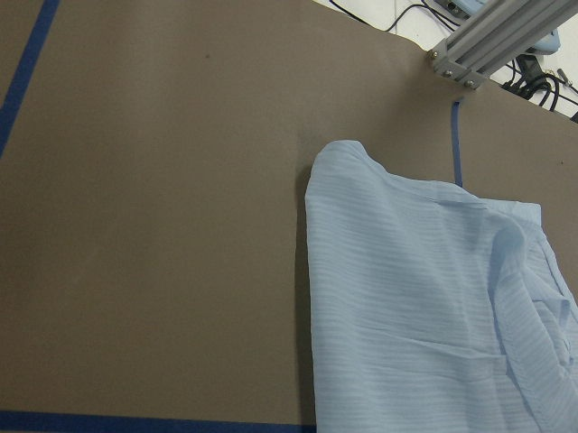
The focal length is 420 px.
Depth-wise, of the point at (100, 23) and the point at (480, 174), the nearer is the point at (100, 23).
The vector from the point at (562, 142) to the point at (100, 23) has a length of 0.56 m.
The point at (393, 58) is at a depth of 0.46 m.
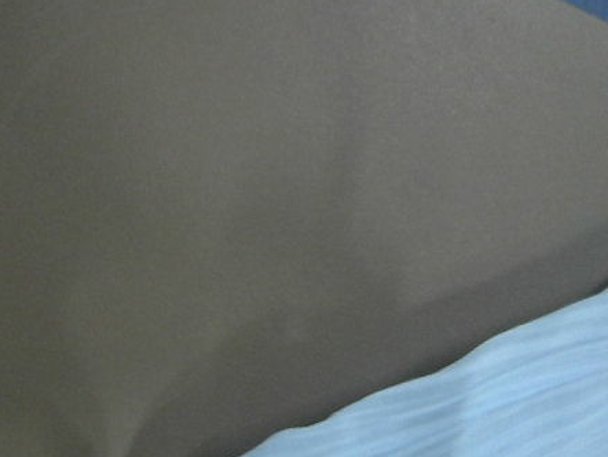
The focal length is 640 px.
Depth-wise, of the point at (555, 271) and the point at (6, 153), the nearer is the point at (6, 153).
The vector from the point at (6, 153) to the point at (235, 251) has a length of 0.06 m.
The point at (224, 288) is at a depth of 0.17 m.
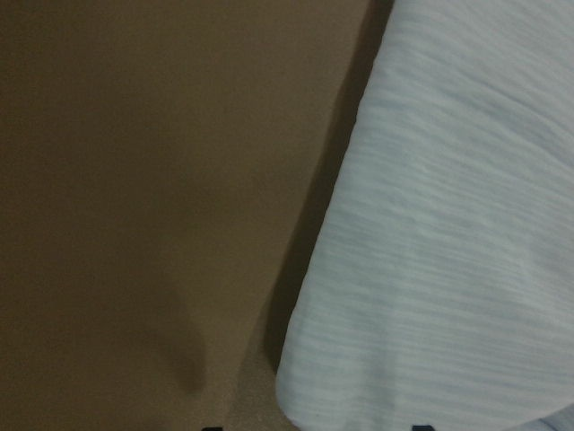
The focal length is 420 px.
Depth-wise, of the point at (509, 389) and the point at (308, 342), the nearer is the point at (308, 342).
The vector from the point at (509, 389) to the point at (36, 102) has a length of 0.22 m.
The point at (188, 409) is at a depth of 0.16 m.
